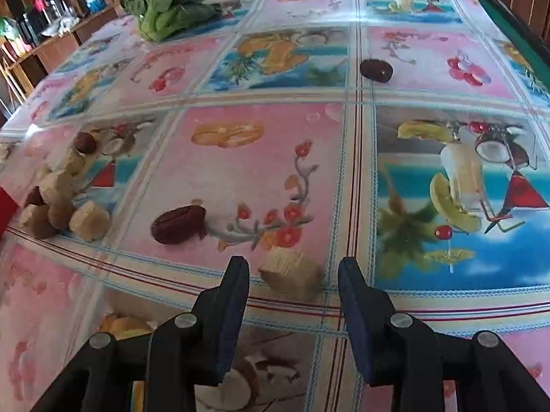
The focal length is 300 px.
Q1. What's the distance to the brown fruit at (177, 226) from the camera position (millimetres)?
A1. 141 millimetres

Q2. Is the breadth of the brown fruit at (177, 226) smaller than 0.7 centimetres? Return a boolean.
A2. false

